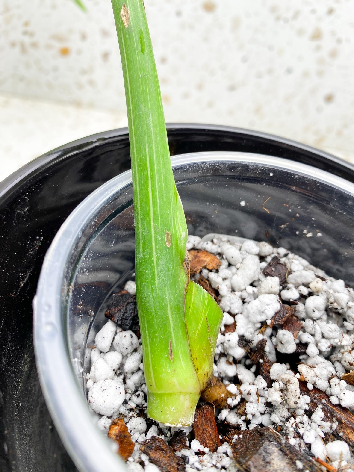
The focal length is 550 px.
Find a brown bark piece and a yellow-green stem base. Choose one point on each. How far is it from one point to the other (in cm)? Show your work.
Brown bark piece: at (205, 426), depth ≈ 16.3 cm
Yellow-green stem base: at (172, 408), depth ≈ 15.6 cm
Gap in the image plane ≈ 1.3 cm
Depth gap = 16.3 - 15.6 = 0.7 cm
Total distance = √(gap in the image plane² + depth gap²) = √(1.3² + 0.7²) = 1.5 cm
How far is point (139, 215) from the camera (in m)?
0.152
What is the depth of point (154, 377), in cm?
15.6
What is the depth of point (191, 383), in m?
0.156
